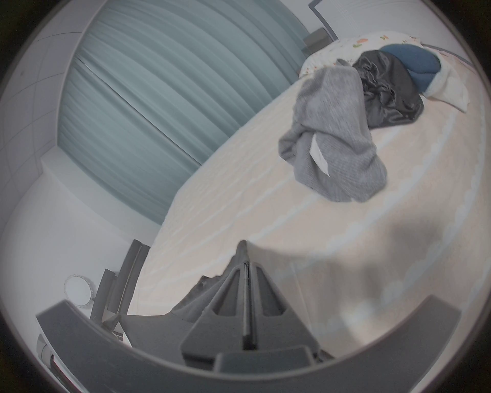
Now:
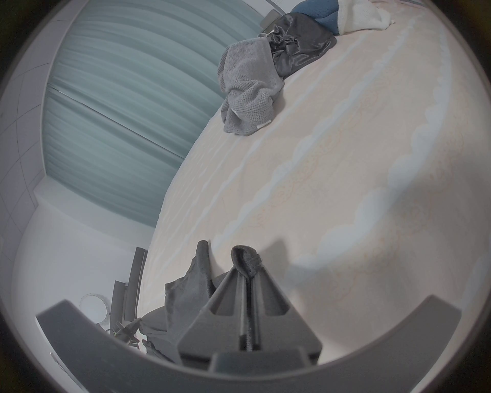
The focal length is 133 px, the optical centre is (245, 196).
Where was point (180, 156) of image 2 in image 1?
[196, 160]
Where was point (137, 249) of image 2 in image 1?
[134, 241]
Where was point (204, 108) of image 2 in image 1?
[234, 114]
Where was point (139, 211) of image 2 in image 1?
[143, 205]
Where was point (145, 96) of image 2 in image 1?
[172, 90]
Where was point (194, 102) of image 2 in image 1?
[223, 107]
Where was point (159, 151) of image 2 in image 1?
[177, 150]
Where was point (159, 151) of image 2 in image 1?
[176, 150]
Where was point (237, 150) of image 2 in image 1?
[315, 215]
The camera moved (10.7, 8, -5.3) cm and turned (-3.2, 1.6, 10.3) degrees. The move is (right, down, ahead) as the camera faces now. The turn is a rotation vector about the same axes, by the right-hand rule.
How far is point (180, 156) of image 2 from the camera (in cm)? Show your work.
Same point in image 1: (196, 160)
Lens distortion: too large to triangulate
Depth ≈ 136.1 cm
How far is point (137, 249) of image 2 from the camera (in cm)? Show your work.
Same point in image 1: (134, 241)
Lens distortion: too large to triangulate
Depth ≈ 171.0 cm
